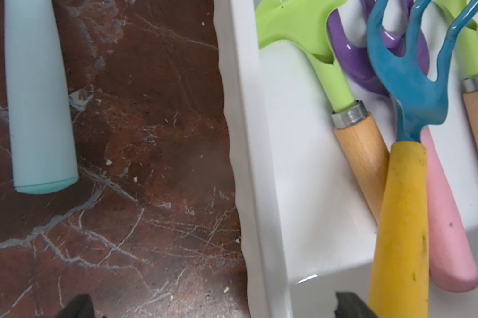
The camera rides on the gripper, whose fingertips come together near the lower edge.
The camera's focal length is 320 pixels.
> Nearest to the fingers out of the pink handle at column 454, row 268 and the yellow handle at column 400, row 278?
The yellow handle.
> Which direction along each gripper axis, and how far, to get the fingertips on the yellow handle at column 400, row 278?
Right: 87 mm, down: 36 mm and forward: 40 mm.
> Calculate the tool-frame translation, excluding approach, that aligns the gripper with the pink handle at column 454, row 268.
Right: 149 mm and down: 72 mm.
